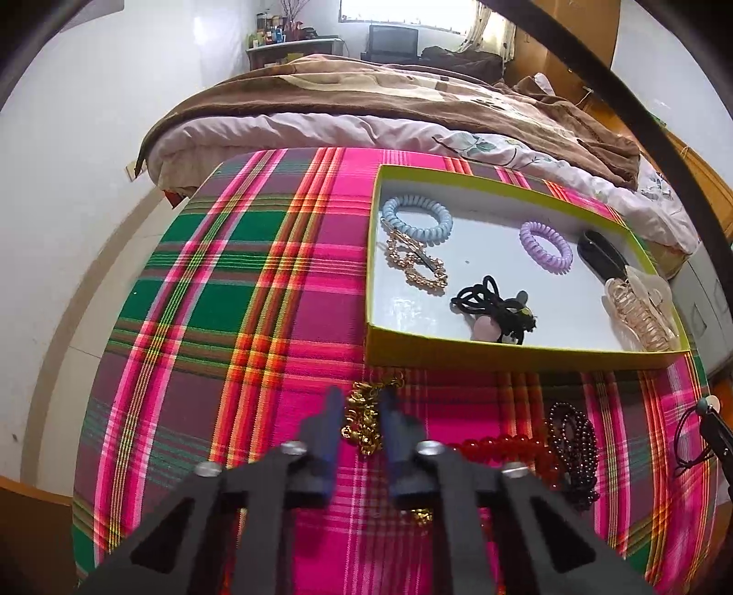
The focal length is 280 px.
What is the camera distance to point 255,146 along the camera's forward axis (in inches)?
18.98

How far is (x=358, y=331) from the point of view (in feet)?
0.49

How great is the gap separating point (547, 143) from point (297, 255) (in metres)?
0.88

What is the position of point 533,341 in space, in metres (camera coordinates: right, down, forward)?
(0.103, 0.013, 0.148)

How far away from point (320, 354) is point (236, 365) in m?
0.04

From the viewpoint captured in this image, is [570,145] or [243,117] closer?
[243,117]

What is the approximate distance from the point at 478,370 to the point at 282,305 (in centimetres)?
11.3

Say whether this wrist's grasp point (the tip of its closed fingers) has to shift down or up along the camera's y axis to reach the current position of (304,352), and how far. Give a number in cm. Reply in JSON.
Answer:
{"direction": "up", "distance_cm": 1.8}

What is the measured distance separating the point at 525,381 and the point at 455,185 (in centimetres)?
15.7

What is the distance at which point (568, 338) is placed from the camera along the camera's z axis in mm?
150

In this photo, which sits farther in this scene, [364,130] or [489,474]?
[364,130]

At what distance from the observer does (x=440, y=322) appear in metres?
0.15

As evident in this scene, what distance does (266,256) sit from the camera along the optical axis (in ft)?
0.58

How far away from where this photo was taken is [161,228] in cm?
97.8

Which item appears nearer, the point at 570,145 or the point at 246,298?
the point at 246,298

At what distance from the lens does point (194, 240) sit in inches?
7.40

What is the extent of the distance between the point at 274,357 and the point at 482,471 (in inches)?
4.32

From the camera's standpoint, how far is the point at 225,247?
0.598 ft

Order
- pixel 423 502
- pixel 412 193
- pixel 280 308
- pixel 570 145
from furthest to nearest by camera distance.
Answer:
1. pixel 570 145
2. pixel 412 193
3. pixel 280 308
4. pixel 423 502

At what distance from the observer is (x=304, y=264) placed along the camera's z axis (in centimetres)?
17.5

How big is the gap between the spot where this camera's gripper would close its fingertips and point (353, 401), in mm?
6

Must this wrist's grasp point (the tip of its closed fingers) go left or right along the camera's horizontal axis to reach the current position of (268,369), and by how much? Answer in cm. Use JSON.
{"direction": "left", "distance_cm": 4.8}

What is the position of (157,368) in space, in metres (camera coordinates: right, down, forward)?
(-0.119, 0.028, 0.129)

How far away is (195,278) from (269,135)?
0.47 meters

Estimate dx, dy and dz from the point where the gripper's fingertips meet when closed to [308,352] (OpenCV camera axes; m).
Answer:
(-0.028, -0.018, 0.011)

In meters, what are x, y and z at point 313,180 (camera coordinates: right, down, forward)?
(-0.047, -0.129, 0.235)

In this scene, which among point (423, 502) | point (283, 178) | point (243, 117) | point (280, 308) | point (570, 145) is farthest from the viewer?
point (570, 145)
